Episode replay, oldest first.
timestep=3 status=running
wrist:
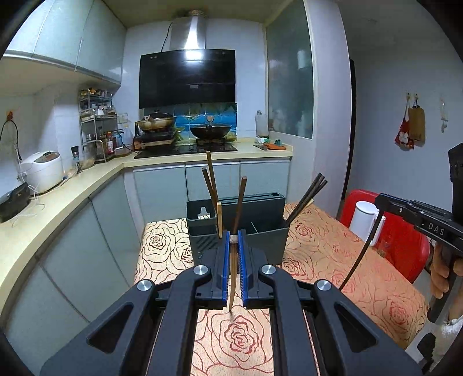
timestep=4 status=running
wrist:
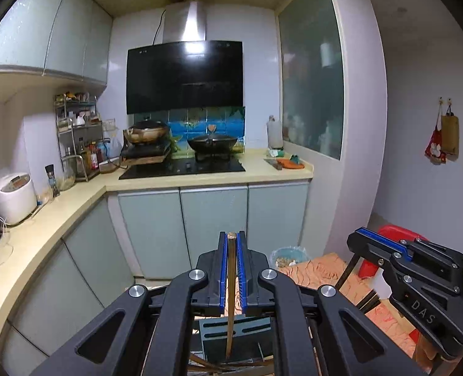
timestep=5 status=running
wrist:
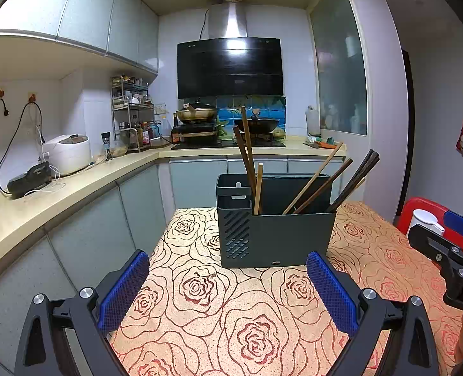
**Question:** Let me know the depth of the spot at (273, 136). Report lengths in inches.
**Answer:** 63.2 in.

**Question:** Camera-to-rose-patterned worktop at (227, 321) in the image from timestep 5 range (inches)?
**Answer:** 9.3 in.

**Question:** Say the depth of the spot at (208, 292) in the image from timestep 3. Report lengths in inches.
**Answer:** 2.7 in.

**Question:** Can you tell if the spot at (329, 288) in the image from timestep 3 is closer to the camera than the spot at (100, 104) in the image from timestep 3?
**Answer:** Yep.

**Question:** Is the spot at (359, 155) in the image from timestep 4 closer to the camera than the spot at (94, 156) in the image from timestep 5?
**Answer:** Yep.

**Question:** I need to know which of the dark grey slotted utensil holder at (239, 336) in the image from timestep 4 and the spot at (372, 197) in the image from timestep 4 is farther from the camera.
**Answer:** The spot at (372, 197) in the image from timestep 4.

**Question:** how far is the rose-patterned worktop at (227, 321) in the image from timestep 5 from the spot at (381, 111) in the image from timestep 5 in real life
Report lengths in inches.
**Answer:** 43.6 in.

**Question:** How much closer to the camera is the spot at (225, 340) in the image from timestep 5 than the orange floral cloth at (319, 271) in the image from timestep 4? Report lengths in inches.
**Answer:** 11.0 in.

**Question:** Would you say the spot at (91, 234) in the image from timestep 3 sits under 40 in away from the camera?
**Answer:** Yep.

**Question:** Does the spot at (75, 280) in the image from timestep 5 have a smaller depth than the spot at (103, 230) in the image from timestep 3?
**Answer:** Yep.

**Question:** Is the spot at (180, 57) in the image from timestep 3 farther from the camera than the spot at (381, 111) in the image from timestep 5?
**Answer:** Yep.

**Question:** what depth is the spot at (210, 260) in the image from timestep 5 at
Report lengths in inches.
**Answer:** 14.8 in.

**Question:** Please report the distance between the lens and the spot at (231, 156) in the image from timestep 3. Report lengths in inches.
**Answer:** 45.9 in.

